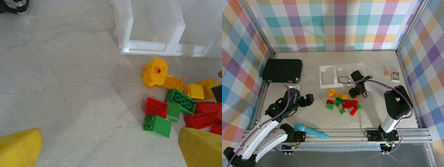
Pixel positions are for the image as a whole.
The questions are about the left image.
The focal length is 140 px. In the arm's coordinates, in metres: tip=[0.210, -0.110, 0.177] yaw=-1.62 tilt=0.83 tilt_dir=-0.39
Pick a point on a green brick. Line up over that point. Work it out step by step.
Green brick: pixel (158, 125)
Spot straight below the gripper: (77, 131)
Gap right in the picture ~ 0.143 m
Gap up in the picture ~ 0.009 m
Picture right, in the arm's axes = (cos(yaw), sin(yaw)) = (cos(-1.62), sin(-1.62)) = (-0.049, -0.999)
Picture up, in the arm's axes = (-sin(yaw), cos(yaw)) = (0.999, -0.049)
Move = gap right * picture right + gap up * picture up = 0.143 * (-0.049, -0.999) + 0.009 * (0.999, -0.049) = (0.002, -0.143) m
New position = tip + move = (0.210, -0.110) + (0.002, -0.143) = (0.212, -0.253) m
Distance to move = sqrt(0.002**2 + (-0.143)**2) = 0.143 m
Lined up before moving (within 0.02 m)? 0.143 >= 0.02, so no
